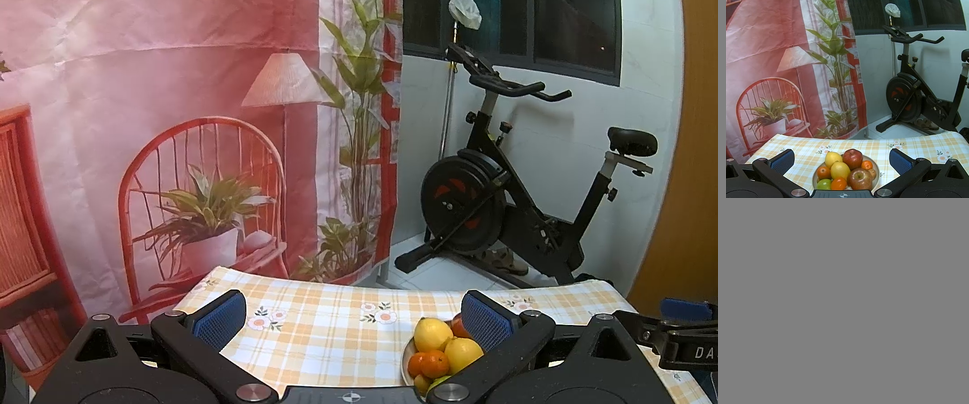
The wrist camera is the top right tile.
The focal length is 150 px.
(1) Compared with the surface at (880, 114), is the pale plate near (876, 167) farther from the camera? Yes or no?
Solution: No.
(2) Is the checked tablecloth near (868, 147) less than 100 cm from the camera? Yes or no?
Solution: Yes.
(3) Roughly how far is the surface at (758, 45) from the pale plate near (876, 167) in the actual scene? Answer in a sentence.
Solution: A straight line from the surface at (758, 45) to the pale plate near (876, 167) would be 77.2 cm long.
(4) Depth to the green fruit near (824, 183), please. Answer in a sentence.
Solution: The green fruit near (824, 183) is at a depth of 32.5 cm.
